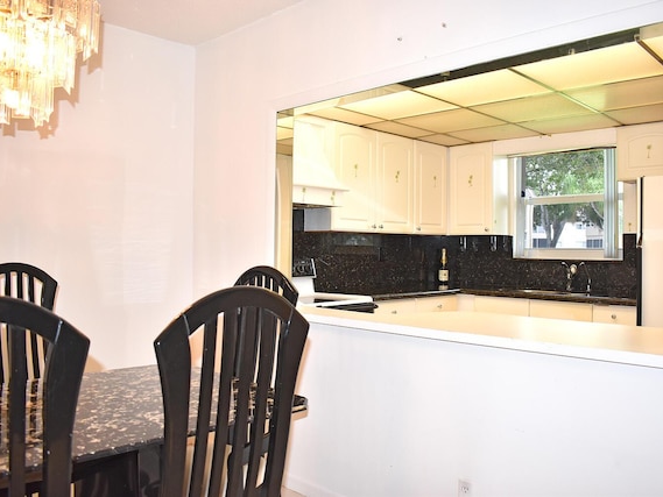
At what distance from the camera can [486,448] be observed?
223 cm

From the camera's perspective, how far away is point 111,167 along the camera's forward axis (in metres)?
3.47

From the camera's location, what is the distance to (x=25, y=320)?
105 centimetres

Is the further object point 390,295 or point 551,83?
point 390,295

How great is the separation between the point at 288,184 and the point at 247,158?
0.28m

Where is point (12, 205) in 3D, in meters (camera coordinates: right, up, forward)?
(-1.68, 0.23, 3.10)

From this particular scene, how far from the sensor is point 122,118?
3520 millimetres

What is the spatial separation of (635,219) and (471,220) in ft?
4.39

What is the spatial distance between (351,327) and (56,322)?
1778 mm

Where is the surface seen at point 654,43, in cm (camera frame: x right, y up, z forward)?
(147, 94, 261)

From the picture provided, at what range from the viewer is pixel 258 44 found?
3.34 meters

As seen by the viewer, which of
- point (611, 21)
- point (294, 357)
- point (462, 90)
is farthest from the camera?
point (462, 90)

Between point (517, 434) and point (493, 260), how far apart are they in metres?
3.48

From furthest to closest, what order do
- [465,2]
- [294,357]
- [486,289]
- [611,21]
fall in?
[486,289] > [465,2] > [611,21] > [294,357]

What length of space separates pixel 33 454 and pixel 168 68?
2.92 meters

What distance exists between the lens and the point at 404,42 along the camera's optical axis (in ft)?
8.43

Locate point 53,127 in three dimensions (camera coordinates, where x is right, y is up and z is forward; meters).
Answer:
(-1.53, 0.67, 3.24)

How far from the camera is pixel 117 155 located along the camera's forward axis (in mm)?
3493

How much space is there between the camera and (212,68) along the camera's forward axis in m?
3.69

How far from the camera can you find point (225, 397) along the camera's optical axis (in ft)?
4.32

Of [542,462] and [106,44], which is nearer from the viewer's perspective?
[542,462]

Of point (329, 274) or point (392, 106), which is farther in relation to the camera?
point (329, 274)

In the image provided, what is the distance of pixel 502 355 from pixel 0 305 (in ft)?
5.65
